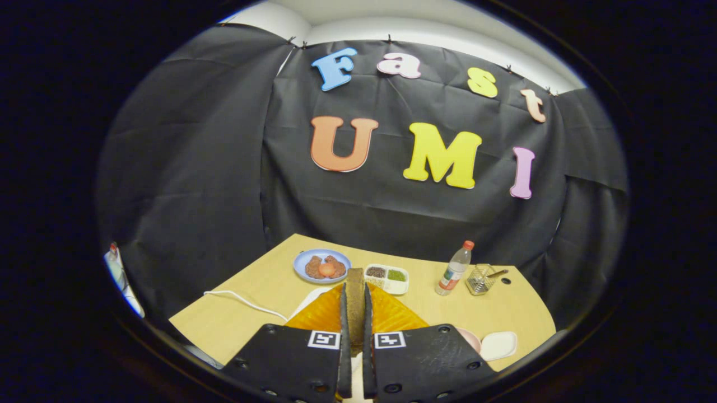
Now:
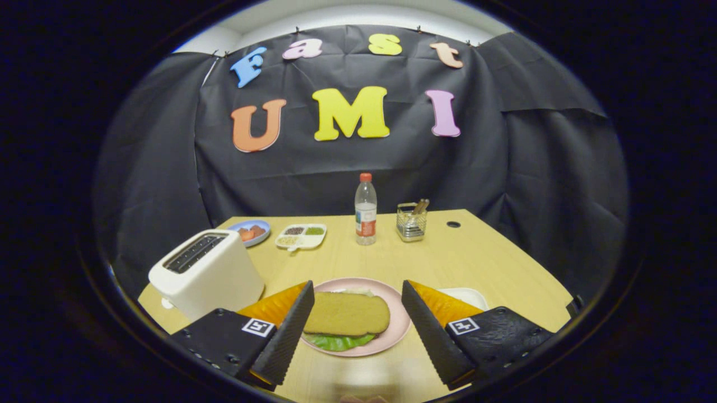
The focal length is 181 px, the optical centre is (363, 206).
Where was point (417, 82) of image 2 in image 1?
[507, 134]
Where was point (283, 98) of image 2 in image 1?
[374, 119]
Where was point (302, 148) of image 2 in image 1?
[387, 181]
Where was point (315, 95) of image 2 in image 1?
[412, 127]
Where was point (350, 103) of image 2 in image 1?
[446, 146]
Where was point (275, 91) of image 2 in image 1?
[366, 108]
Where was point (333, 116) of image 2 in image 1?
[427, 155]
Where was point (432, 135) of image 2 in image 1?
[509, 195]
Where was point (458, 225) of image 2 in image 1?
[509, 281]
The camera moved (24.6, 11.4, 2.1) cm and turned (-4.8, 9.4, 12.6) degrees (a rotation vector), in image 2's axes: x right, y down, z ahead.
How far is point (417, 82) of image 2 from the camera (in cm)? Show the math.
Same point in image 1: (507, 134)
Lens distortion: too large to triangulate
Depth ≈ 69.2 cm
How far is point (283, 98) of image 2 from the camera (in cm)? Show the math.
Same point in image 1: (374, 119)
Lens distortion: too large to triangulate
Depth ≈ 69.6 cm
